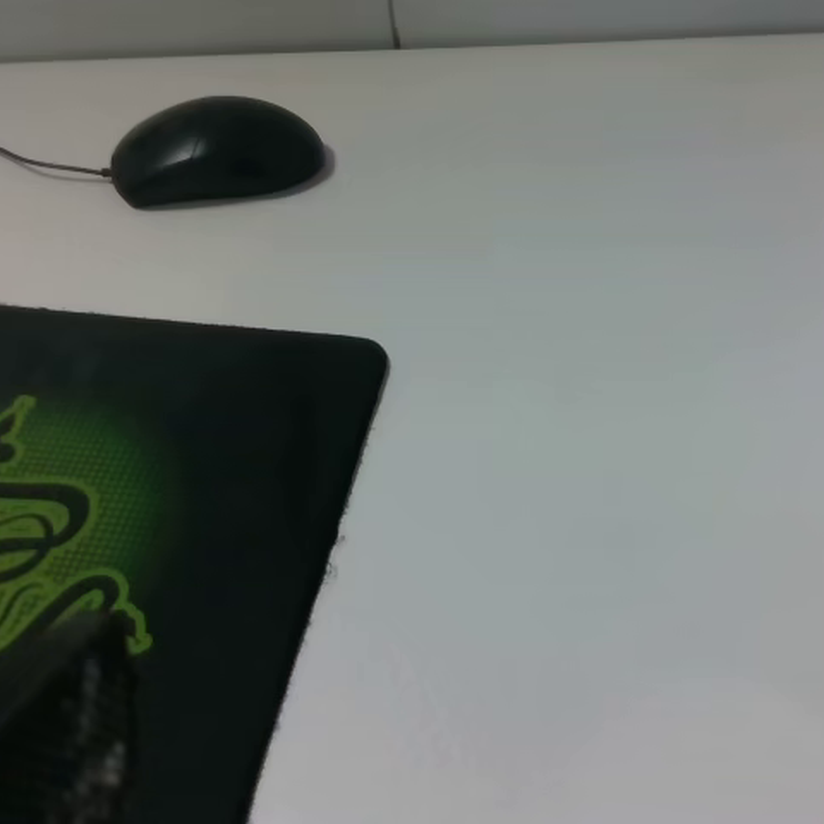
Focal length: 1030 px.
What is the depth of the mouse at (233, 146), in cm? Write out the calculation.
Real size ≈ 11.0 cm
Edges: (112, 159), (320, 138)
Apparent size = sqrt((320 - 112)^2 + (159 - 138)^2) = 209 px
Depth = focal length * real size / apparent size = 1030 * 11.0 / 209 = 54.2 cm
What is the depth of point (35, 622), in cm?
40.7
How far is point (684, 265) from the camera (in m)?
0.522
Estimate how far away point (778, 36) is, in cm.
64.4
